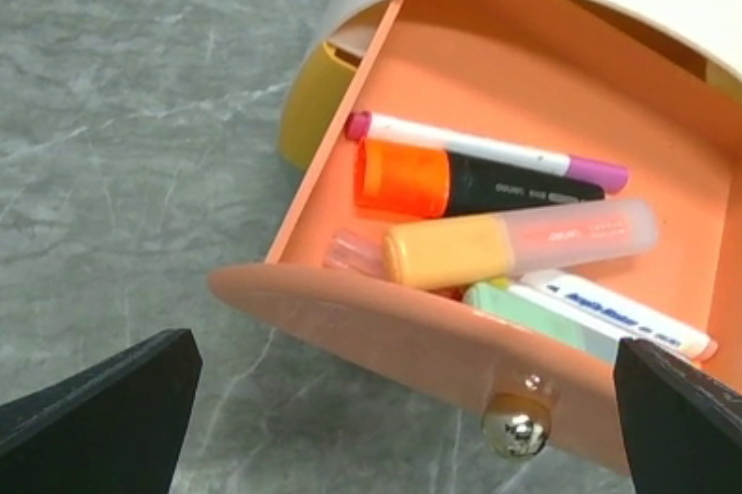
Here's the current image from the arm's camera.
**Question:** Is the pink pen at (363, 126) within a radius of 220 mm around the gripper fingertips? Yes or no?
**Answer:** yes

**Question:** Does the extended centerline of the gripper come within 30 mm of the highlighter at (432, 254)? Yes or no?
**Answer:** no

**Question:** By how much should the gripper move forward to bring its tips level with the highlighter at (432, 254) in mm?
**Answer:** 78

